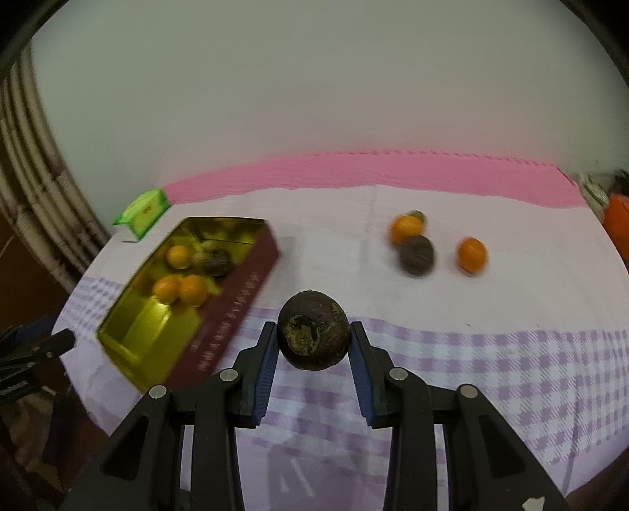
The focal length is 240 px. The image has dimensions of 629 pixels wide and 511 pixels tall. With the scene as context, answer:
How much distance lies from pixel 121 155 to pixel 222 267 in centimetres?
74.5

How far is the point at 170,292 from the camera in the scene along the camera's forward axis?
27.6cm

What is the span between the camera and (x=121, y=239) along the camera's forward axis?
1.599 ft

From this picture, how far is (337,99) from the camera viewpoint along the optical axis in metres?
0.399

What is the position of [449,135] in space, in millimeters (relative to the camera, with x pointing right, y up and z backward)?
(278, 267, -385)

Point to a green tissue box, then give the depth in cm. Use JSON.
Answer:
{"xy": [148, 212], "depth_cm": 46.0}

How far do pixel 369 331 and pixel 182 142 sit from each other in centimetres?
65.9

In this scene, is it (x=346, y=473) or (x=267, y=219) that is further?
(x=267, y=219)

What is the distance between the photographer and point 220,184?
20.42 inches

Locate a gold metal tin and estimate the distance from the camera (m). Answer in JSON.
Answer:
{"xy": [130, 338], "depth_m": 0.259}

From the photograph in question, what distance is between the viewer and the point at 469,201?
0.304 m

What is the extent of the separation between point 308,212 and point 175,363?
0.884ft

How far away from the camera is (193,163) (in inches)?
23.04

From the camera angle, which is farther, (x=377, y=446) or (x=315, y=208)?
(x=315, y=208)

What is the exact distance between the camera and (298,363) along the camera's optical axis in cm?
10.7

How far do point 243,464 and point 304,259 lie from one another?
22.6 centimetres

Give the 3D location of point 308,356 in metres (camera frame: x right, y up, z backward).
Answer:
(-0.002, -0.041, -0.105)

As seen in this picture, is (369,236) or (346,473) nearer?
(346,473)

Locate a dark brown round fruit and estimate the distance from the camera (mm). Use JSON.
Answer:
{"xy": [313, 330], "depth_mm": 106}

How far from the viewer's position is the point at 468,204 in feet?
0.981
